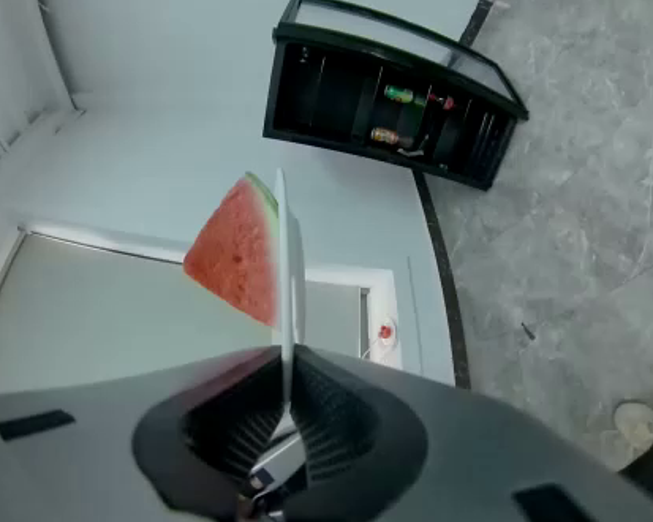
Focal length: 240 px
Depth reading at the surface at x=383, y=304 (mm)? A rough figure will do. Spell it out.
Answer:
One thousand one hundred ninety-five millimetres.
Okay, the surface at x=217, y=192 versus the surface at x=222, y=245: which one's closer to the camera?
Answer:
The surface at x=222, y=245.
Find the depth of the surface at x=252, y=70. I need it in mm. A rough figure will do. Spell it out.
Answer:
One thousand one hundred thirty millimetres.
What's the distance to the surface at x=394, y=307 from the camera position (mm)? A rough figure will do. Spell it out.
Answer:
One thousand one hundred fourteen millimetres.
